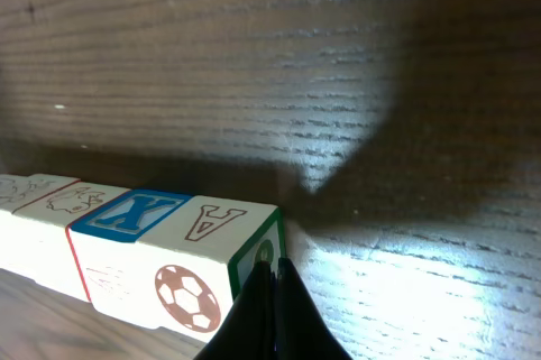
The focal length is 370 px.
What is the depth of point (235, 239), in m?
0.093
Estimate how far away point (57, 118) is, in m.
0.143
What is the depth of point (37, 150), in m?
0.157
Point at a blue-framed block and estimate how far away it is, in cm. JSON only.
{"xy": [124, 219], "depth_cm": 11.1}
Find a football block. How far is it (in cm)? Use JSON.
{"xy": [171, 247], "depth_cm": 9.3}
